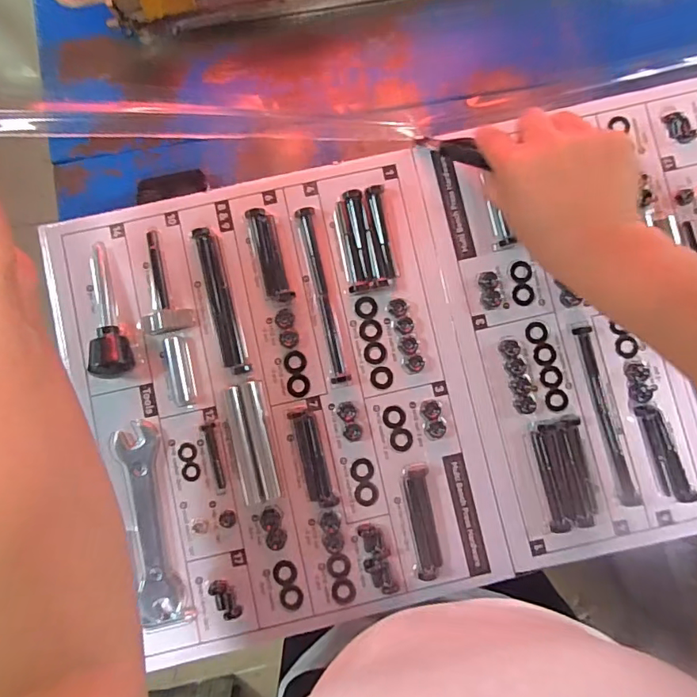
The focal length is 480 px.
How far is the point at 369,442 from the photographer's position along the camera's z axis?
426 mm

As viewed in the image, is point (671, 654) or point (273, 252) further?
point (671, 654)

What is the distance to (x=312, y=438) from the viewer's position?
41.6cm

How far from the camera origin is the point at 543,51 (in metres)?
0.471

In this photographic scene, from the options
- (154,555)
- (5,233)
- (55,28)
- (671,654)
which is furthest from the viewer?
(671,654)

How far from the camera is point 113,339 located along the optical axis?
1.315 feet

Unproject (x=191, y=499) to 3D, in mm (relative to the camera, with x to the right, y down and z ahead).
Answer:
(-135, 128, 419)

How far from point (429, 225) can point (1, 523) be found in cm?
37.4

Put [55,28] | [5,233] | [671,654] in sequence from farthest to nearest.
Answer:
[671,654] → [55,28] → [5,233]

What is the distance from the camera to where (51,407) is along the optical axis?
11.35 inches

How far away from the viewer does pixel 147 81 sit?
0.451 m

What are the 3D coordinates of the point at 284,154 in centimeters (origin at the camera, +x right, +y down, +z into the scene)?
(-6.2, -18.9, 45.5)

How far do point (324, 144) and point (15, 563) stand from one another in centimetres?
40.2

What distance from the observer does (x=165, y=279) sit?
1.386ft

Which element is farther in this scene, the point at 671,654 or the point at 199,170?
the point at 671,654

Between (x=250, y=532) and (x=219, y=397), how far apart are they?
118 millimetres

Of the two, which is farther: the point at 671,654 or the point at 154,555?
the point at 671,654

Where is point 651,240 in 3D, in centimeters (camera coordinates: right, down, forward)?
(18.1, -6.5, 29.2)

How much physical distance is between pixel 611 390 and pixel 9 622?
0.455m

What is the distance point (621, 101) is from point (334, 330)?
336 millimetres

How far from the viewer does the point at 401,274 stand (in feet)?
1.411

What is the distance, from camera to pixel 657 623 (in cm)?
126.4

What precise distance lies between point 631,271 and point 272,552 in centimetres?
34.7
